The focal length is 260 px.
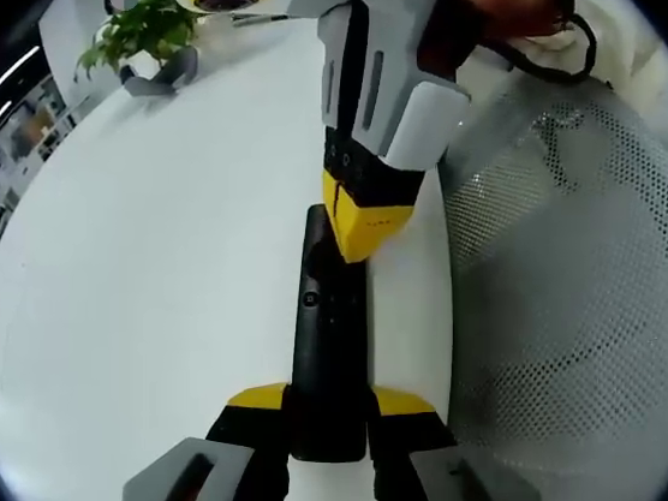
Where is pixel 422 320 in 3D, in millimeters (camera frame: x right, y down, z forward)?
(53, 42, 143)

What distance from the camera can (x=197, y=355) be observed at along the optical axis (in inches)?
5.23

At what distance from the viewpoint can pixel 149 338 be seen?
0.136 meters

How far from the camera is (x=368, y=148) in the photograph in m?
0.082

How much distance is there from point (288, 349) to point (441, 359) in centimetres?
8.9

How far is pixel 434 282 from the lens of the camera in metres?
0.154

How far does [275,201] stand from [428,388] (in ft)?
0.552

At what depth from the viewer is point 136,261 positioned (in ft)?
0.552

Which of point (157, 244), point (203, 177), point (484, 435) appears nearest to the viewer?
point (484, 435)

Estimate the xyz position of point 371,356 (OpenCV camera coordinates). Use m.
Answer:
(0.021, 0.059, 0.131)

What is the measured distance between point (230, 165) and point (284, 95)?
0.502 ft

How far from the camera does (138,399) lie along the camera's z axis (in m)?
0.112

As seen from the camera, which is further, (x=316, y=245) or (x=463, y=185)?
(x=463, y=185)

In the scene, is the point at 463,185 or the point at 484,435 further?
the point at 463,185

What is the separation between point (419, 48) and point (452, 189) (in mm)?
167

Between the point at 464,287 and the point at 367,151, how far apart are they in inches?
4.89

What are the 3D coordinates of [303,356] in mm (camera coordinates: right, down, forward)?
(-15, 52, 117)

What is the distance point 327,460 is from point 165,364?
0.117 m

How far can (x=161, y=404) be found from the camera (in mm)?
113

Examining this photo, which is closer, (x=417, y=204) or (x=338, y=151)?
(x=338, y=151)

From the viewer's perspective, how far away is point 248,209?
190mm

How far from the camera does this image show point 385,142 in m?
0.074

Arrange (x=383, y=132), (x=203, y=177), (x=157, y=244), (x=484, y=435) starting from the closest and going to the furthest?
(x=383, y=132) → (x=484, y=435) → (x=157, y=244) → (x=203, y=177)
